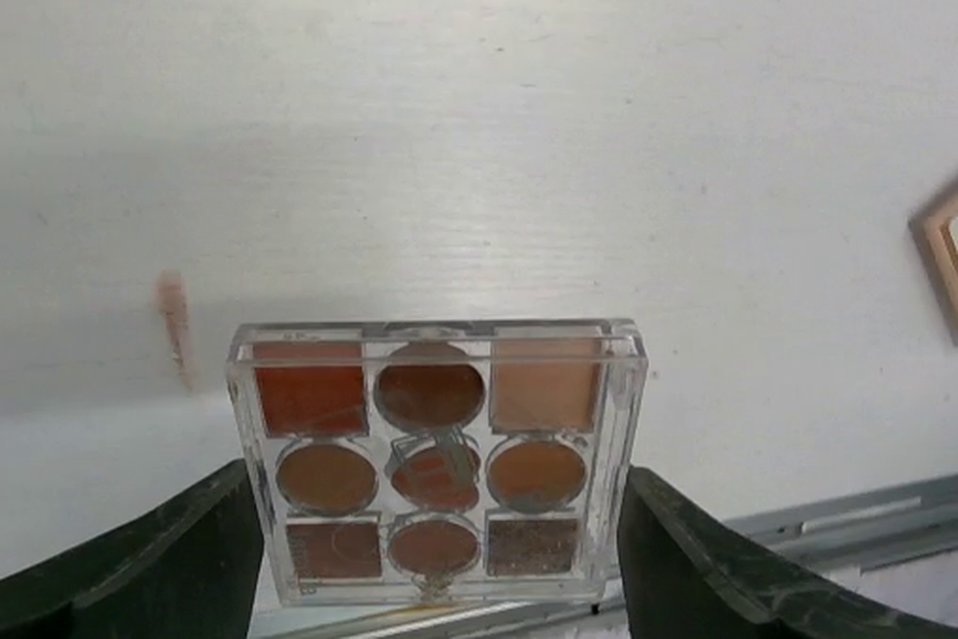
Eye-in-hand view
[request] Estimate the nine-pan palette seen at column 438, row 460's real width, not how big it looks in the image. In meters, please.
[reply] About 0.070 m across.
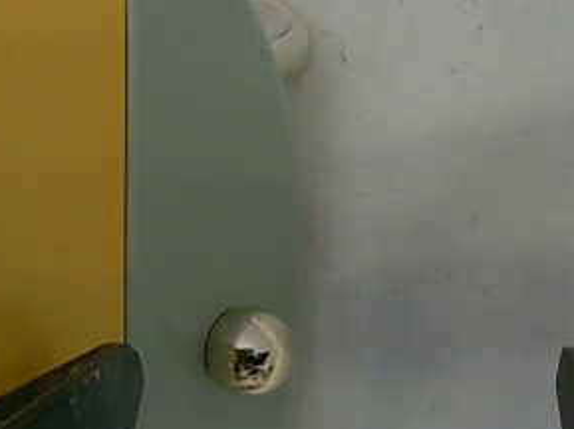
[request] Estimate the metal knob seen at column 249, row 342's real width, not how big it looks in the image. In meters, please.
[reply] About 0.022 m across.
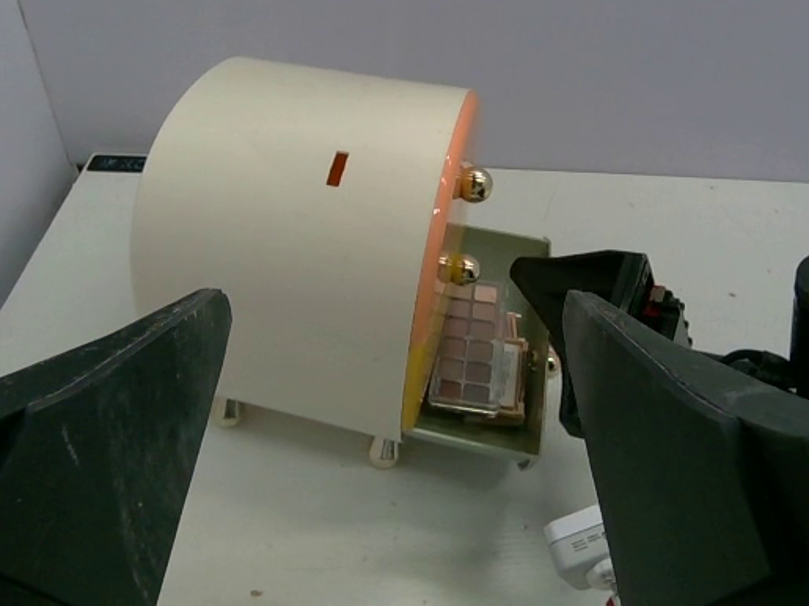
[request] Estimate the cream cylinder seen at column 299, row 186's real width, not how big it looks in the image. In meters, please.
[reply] About 0.167 m across.
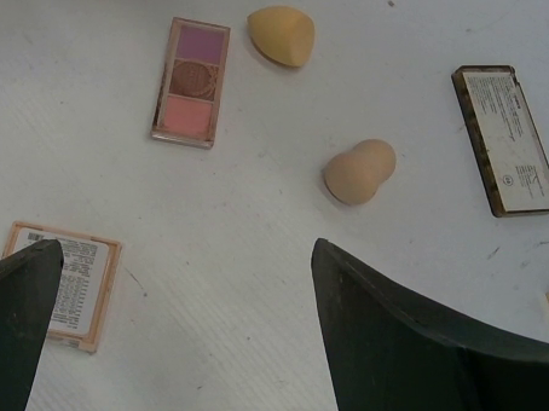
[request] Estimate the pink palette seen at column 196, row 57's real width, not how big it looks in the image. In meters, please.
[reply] About 0.044 m across.
